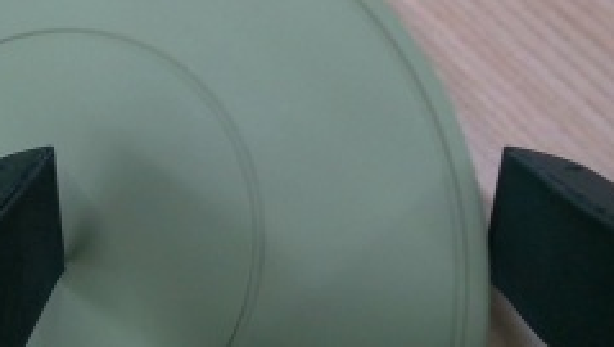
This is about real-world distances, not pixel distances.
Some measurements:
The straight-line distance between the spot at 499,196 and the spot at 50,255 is 7 cm.
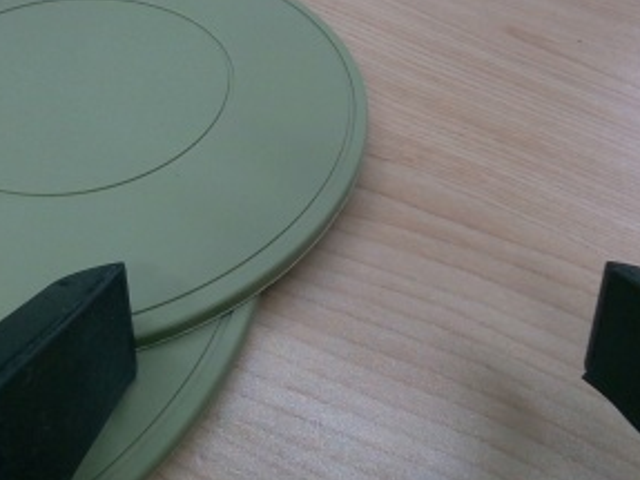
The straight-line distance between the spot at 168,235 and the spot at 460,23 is 15 cm.
